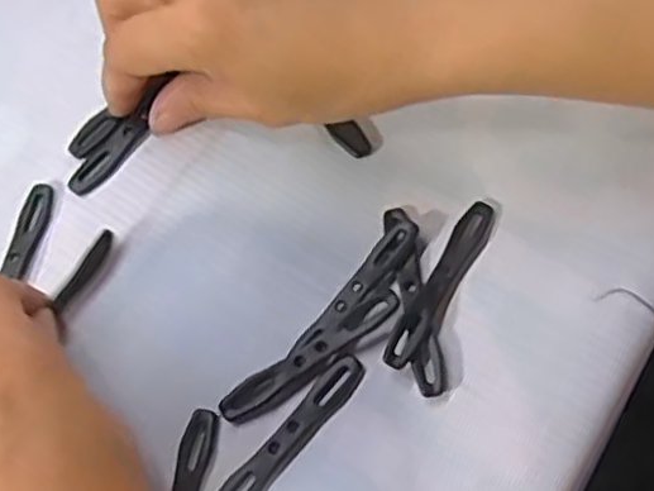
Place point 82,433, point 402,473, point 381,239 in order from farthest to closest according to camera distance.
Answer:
point 381,239 → point 402,473 → point 82,433

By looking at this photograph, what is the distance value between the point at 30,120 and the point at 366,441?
0.594ft

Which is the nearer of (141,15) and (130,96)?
(141,15)

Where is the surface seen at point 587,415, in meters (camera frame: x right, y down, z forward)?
(0.086, 0.056, 0.265)

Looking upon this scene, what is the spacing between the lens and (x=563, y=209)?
0.292 m

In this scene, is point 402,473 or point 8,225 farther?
point 8,225

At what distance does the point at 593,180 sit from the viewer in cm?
29.5

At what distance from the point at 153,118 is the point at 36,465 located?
144 mm

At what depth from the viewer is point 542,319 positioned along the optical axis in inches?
10.91

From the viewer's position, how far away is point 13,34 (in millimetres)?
345

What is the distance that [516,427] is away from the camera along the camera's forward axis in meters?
0.264

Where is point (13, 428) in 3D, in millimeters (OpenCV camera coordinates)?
(-80, 47, 213)

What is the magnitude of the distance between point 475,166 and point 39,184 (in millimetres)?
163

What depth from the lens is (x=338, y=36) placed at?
251 millimetres

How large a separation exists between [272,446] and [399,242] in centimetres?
8.2

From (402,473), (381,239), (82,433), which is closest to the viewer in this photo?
(82,433)

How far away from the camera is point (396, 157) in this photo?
307mm

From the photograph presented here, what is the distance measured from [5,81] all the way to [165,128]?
75 mm

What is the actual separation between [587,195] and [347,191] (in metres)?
0.088

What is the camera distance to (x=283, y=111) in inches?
10.92

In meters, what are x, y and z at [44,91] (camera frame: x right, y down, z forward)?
(-0.112, -0.061, 0.331)

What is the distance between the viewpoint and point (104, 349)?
0.935 ft

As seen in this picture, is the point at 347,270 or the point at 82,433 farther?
the point at 347,270
